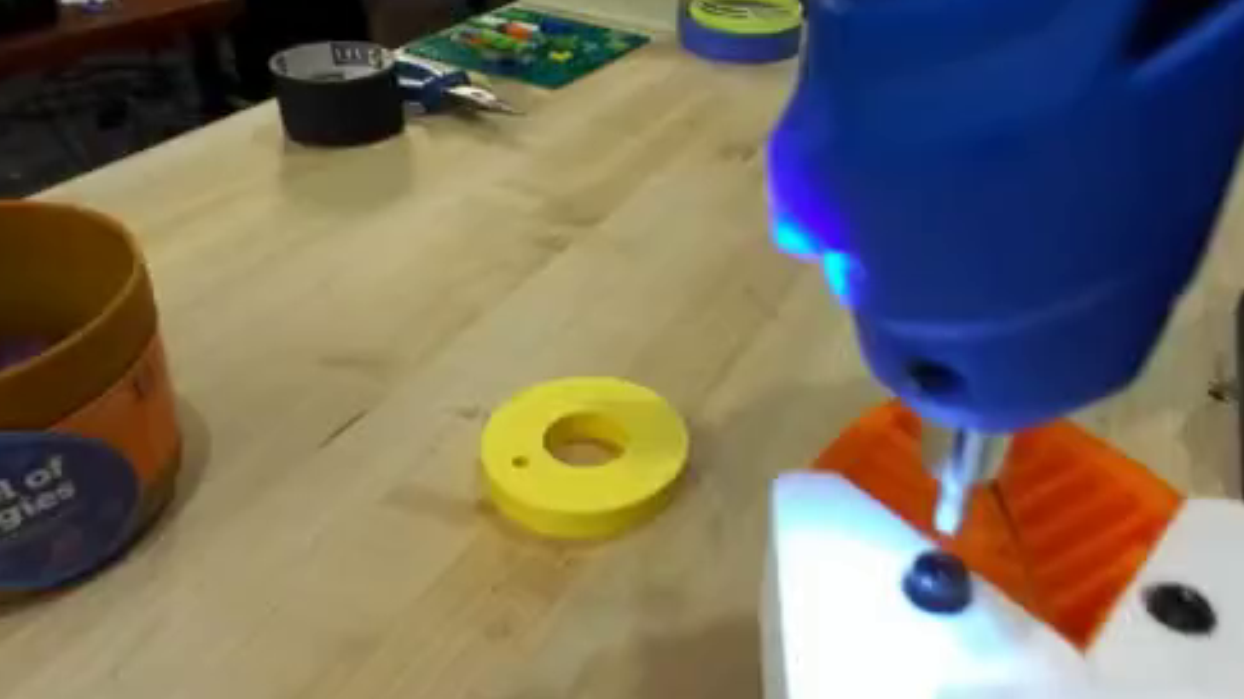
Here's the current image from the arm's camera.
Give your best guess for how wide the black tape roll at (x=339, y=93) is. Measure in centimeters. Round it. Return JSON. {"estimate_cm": 8}
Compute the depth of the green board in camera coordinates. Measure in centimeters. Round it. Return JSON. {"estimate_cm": 85}
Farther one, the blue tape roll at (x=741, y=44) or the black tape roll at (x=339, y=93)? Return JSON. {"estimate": "blue tape roll"}
